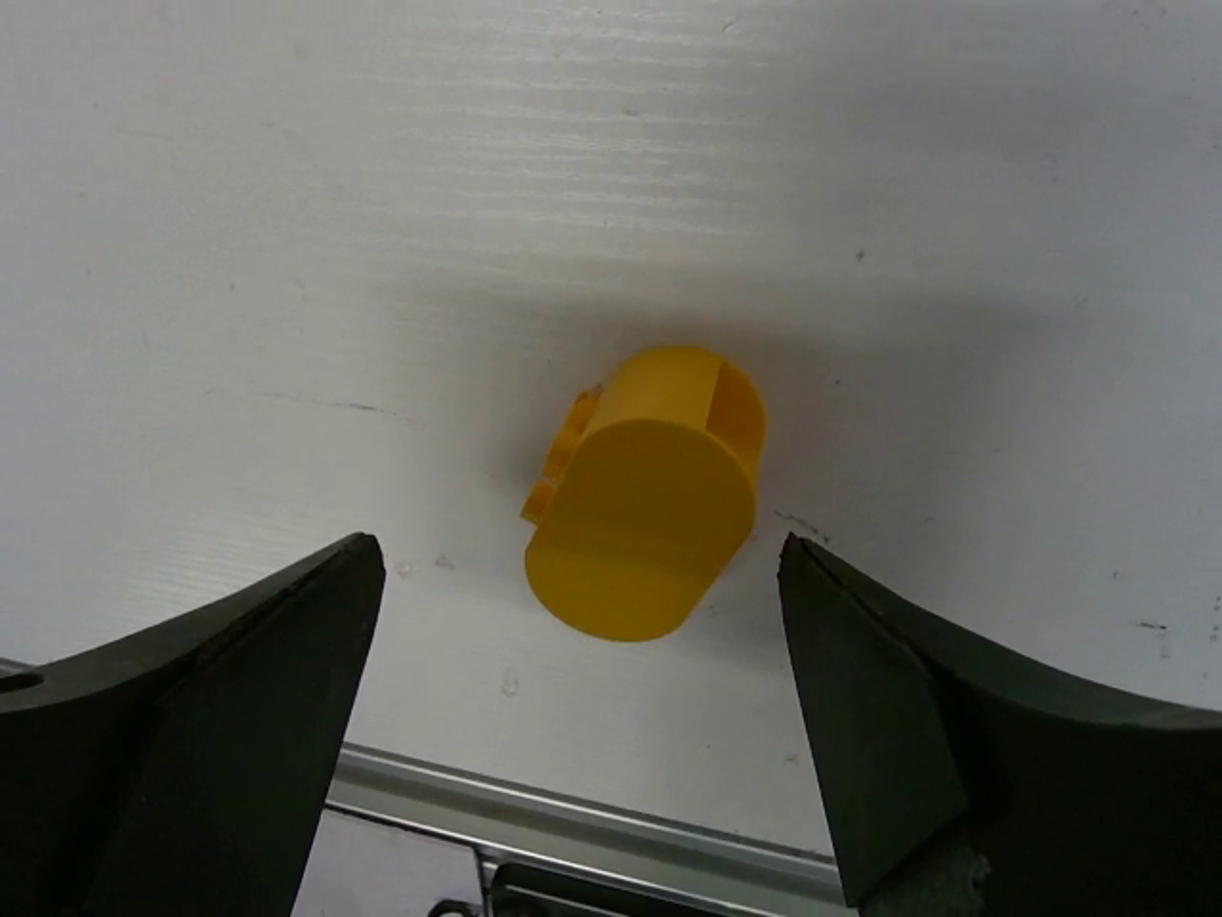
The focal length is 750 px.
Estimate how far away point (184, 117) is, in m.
0.155
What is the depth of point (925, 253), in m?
0.139
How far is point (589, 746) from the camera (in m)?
0.253
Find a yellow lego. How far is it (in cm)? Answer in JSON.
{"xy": [648, 499], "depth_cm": 14.6}
